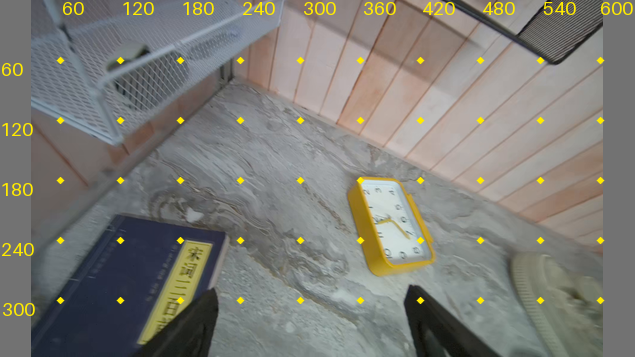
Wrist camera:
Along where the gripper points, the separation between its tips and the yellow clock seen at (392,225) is 19.5 cm.
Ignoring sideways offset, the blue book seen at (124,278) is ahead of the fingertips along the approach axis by 7.6 cm.
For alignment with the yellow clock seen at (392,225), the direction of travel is right.
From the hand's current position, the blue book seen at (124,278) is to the left.
